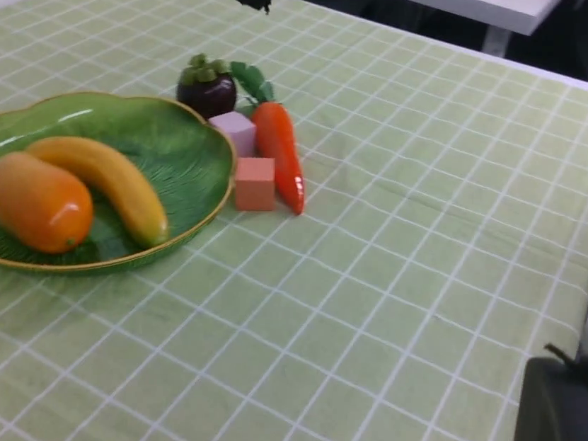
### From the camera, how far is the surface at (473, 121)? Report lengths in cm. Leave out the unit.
72.4

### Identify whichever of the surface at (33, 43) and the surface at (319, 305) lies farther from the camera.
surface at (33, 43)

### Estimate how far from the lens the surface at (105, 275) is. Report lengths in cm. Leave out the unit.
51.5

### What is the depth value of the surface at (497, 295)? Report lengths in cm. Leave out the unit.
51.8

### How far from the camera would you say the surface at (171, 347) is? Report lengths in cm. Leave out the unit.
47.1

